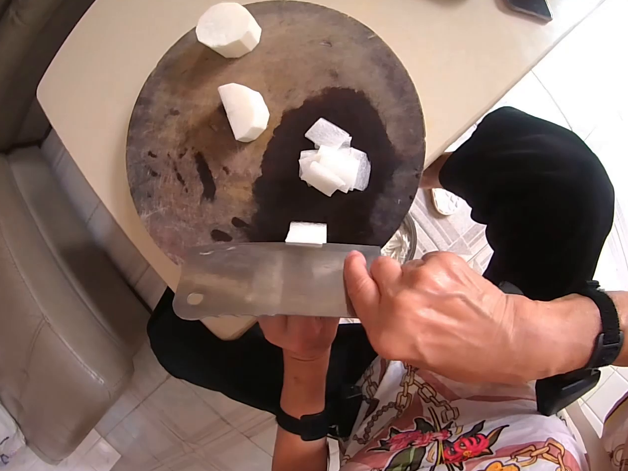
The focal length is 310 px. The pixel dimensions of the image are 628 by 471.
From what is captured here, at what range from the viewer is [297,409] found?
0.981ft

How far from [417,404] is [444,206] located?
0.567m

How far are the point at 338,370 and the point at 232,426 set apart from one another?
0.822 m

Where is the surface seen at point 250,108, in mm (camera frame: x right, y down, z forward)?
(-52, -108, 239)

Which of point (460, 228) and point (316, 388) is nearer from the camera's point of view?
point (316, 388)

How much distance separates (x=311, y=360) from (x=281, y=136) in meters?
0.226

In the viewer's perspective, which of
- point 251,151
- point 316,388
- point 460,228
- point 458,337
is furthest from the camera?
point 460,228

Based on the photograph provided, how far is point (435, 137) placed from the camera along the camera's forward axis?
29.0 centimetres

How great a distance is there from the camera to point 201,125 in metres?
0.278

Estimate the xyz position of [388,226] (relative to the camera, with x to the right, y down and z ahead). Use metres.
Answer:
(0.067, -0.009, 0.272)

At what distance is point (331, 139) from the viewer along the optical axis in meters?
0.260

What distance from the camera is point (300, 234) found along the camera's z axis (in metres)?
0.269

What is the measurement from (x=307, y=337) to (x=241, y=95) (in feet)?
0.701

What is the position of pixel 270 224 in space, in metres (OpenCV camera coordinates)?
(-0.041, -0.010, 0.284)

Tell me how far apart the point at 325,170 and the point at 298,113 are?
0.220 ft

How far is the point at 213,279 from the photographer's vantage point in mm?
223

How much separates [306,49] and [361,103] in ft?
0.251

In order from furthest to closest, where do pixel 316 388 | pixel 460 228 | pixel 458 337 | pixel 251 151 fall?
1. pixel 460 228
2. pixel 316 388
3. pixel 251 151
4. pixel 458 337

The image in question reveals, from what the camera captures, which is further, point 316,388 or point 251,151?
point 316,388

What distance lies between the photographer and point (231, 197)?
285mm

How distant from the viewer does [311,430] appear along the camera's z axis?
0.290 meters

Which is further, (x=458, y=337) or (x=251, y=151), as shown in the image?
(x=251, y=151)

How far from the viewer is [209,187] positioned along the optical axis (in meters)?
0.287
